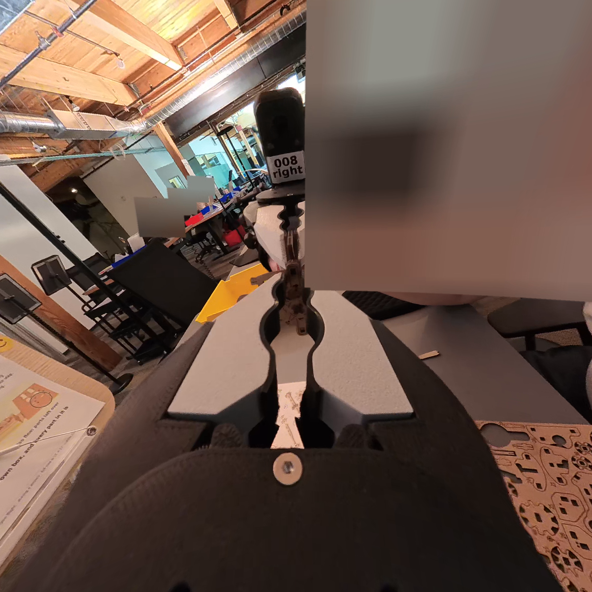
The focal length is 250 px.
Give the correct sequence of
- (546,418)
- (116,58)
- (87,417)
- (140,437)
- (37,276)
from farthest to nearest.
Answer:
(116,58) → (37,276) → (87,417) → (546,418) → (140,437)

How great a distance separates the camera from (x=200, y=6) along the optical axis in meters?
4.010

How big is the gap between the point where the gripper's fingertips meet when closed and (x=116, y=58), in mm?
6449

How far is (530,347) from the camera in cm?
89.9

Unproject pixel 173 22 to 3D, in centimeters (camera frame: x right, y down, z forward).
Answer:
(-200.6, -449.0, 407.5)

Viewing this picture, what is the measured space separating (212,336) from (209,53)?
6545mm

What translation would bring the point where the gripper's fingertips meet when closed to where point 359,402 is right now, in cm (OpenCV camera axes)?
(1.8, 4.3, -8.6)

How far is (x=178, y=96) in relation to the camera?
15.942 feet

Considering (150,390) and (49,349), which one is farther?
(49,349)

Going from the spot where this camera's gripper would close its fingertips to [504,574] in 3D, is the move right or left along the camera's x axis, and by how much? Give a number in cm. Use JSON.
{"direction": "right", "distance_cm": 3.3}

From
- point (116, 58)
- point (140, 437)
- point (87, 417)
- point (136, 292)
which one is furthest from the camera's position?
point (116, 58)

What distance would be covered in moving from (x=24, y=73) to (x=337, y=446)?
17.752 ft

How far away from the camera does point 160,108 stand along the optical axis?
4998mm

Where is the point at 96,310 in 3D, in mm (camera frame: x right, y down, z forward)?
(-1742, 131, 2170)

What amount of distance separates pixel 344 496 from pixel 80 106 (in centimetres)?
686.2

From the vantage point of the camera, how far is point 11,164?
4.150m

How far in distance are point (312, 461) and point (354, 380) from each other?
2.7cm

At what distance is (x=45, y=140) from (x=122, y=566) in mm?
6856

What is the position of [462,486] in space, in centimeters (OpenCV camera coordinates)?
(3.4, 3.9, 5.1)

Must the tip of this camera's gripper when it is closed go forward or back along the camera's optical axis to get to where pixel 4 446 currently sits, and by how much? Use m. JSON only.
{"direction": "forward", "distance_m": 0.149}

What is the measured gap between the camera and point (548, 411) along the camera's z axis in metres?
0.263

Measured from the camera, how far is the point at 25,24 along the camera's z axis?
2833mm

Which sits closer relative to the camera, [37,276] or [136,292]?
[136,292]

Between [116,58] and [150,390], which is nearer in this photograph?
[150,390]

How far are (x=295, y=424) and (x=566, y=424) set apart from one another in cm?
30.8

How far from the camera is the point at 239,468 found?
0.165 feet

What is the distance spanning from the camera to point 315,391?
71 millimetres
